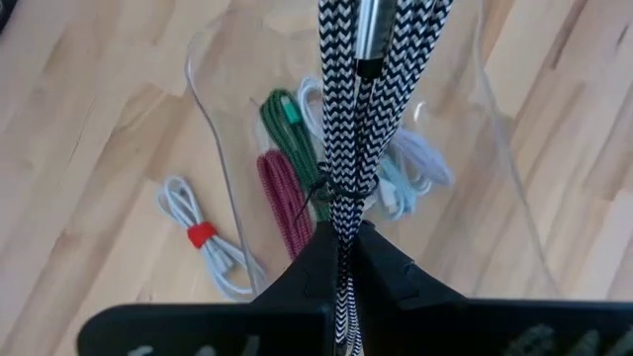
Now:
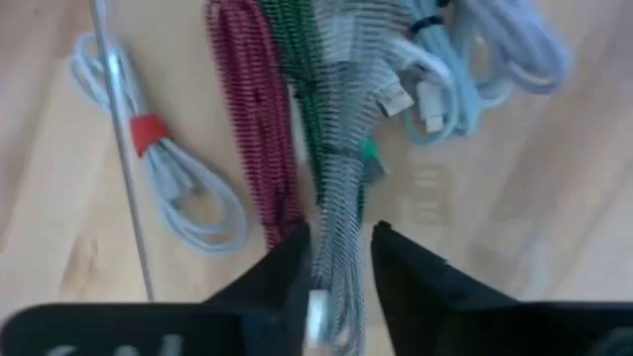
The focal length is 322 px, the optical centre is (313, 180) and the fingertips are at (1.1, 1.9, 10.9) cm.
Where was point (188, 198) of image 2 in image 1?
[229, 271]
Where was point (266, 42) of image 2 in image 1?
[292, 176]
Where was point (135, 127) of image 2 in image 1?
[196, 229]
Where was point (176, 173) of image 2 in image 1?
[222, 256]
